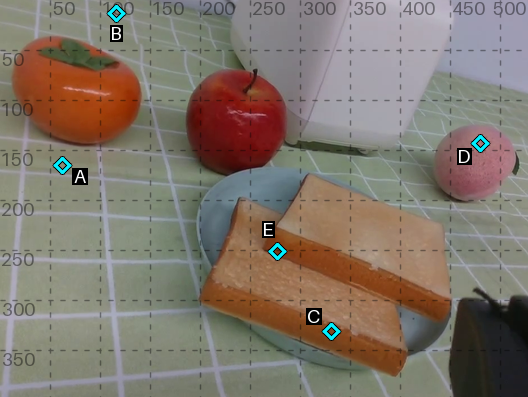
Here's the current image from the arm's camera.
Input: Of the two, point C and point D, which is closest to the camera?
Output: Point C.
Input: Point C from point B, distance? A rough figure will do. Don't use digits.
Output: Fifty centimetres.
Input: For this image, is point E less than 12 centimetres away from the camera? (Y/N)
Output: N.
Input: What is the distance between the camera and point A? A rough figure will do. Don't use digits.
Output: Thirty-six centimetres.
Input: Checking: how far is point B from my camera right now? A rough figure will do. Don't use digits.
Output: Sixty-one centimetres.
